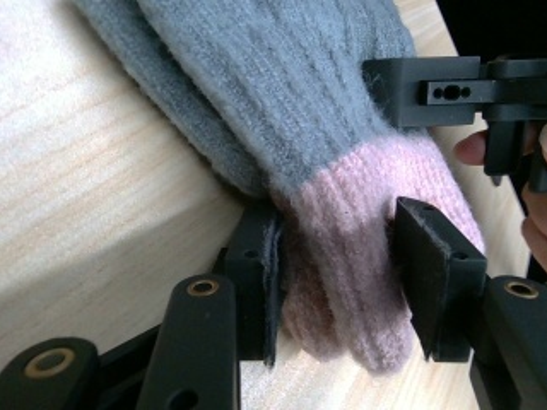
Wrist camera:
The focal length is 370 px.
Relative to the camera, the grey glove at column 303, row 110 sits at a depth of eighty-seven millimetres.
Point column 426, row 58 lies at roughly one hundred sixteen millimetres from the camera.
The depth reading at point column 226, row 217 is ninety-nine millimetres.
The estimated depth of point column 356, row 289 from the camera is eighty-three millimetres.
